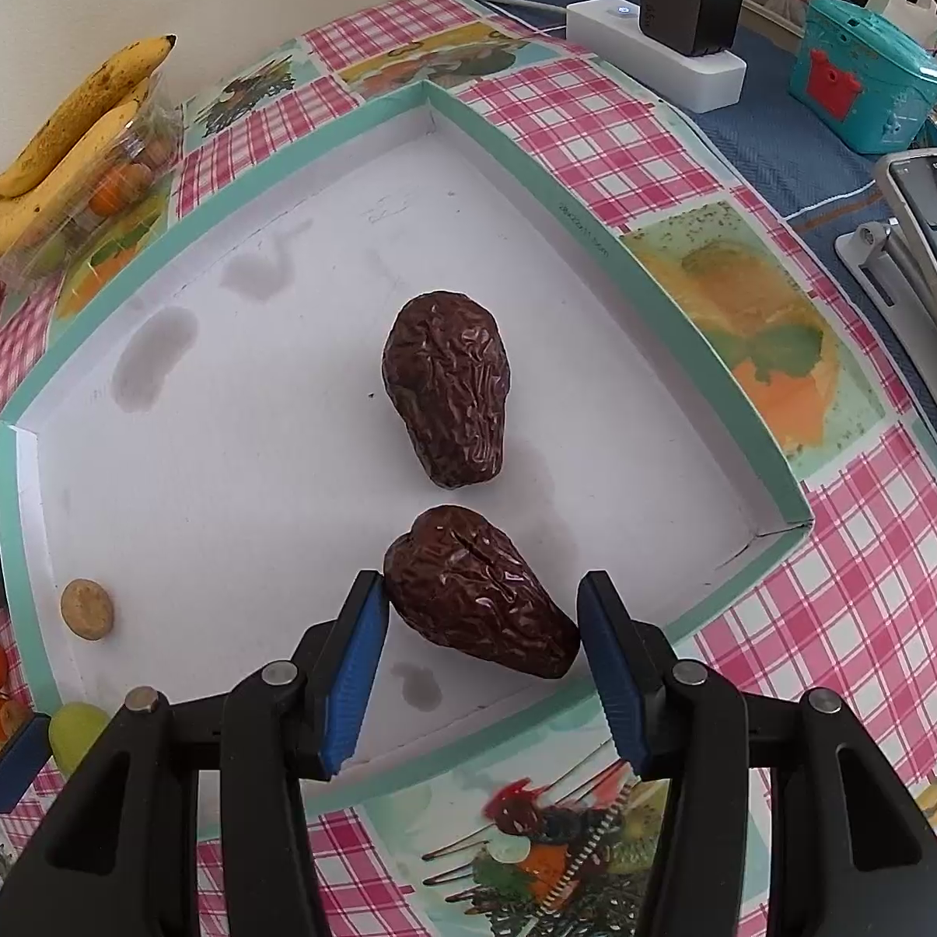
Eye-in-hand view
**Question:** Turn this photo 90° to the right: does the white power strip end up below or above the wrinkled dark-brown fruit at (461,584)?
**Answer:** below

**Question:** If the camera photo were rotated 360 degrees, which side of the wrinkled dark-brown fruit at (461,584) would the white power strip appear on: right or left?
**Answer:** right

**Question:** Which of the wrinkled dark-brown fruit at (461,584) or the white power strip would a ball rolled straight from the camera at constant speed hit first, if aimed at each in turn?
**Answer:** the wrinkled dark-brown fruit

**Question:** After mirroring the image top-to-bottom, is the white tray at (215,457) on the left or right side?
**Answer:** left

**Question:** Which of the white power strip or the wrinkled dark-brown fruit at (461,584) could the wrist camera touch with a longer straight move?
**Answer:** the white power strip

